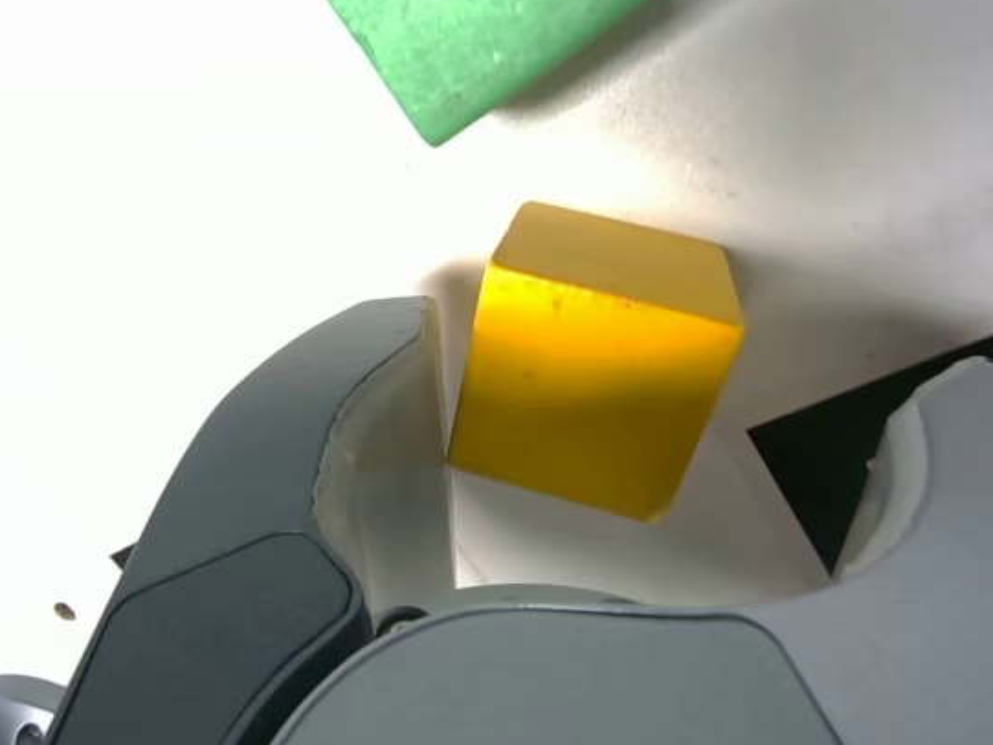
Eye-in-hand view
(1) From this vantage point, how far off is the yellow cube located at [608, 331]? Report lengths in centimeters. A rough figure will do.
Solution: The camera is 11 centimeters from the yellow cube located at [608, 331].
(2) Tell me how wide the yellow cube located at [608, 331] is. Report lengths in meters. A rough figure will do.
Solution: About 0.04 meters across.
